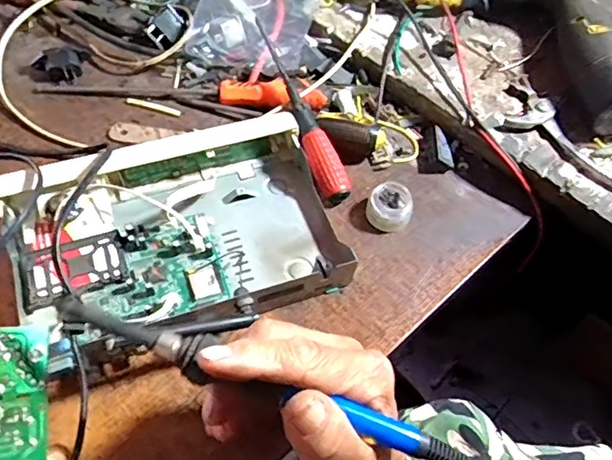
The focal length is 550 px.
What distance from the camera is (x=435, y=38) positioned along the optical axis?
51.5 cm

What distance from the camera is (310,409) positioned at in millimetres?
226

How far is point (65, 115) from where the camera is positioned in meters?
0.475

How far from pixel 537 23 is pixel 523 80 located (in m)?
0.076

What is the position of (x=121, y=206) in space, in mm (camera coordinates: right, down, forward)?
(-138, -17, 421)

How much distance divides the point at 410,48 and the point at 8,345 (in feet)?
1.329

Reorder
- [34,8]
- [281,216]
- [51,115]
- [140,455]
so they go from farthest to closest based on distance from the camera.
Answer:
[34,8], [51,115], [281,216], [140,455]

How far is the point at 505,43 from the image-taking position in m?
0.516

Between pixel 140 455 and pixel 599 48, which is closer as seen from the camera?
pixel 140 455

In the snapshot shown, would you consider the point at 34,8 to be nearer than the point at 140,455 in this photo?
No

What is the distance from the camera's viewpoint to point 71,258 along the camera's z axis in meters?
0.388

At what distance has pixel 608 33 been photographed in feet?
1.439

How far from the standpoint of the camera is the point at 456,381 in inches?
47.08

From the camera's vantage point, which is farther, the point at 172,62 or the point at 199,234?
the point at 172,62

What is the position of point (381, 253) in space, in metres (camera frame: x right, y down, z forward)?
(0.058, 0.018, 0.420)

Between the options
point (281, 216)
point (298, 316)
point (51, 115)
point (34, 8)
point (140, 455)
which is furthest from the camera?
point (34, 8)

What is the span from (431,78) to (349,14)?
11.0 cm

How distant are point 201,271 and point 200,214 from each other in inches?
1.94

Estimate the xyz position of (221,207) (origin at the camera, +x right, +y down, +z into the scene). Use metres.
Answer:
(-0.065, -0.017, 0.427)

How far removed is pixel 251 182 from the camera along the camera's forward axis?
0.445 meters

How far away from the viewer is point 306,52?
504 mm

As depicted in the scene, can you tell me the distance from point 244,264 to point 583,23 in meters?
0.349

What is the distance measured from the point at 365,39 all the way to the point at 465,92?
0.352 feet
